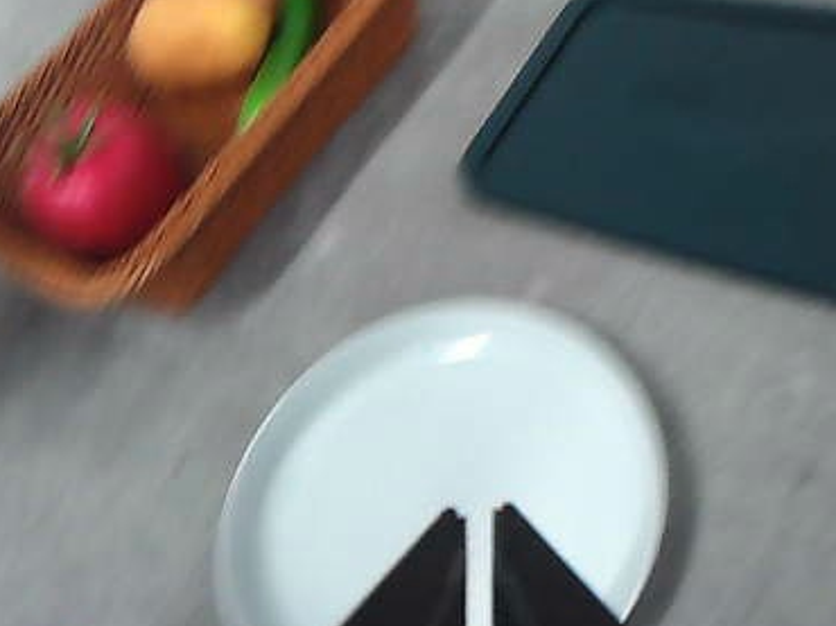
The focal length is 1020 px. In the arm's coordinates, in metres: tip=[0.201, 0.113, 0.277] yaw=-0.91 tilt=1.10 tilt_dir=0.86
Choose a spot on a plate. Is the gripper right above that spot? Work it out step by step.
Plate: at (473, 405)
Going straight down, the gripper lands: below the picture
Error right in the picture ≈ -0.092 m
Error up in the picture ≈ 0.188 m
Picture right, in the arm's axes = (cos(yaw), sin(yaw)) = (cos(-0.91), sin(-0.91)) = (0.614, -0.790)
Picture up, in the arm's axes = (-sin(yaw), cos(yaw)) = (0.790, 0.614)
Move = error right · picture right + error up · picture up = -0.092 · (0.614, -0.790) + 0.188 · (0.790, 0.614) = (0.092, 0.188) m
Target = tip + move = (0.201, 0.113) + (0.092, 0.188) = (0.293, 0.301) m
Length of the move = √(0.092² + 0.188²) = 0.209 m
Lined up (within 0.02 m)? 0.209 ≥ 0.02, so no
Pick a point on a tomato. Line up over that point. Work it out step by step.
Tomato: at (102, 175)
Going straight down, the gripper lands: below the picture
Error right in the picture ≈ -0.261 m
Error up in the picture ≈ 0.313 m
Picture right, in the arm's axes = (cos(yaw), sin(yaw)) = (cos(-0.91), sin(-0.91)) = (0.614, -0.790)
Picture up, in the arm's axes = (-sin(yaw), cos(yaw)) = (0.790, 0.614)
Move = error right · picture right + error up · picture up = -0.261 · (0.614, -0.790) + 0.313 · (0.790, 0.614) = (0.087, 0.398) m
Target = tip + move = (0.201, 0.113) + (0.087, 0.398) = (0.288, 0.511) m
Length of the move = √(0.087² + 0.398²) = 0.407 m
Lined up already (within 0.02 m)? 0.407 ≥ 0.02, so no
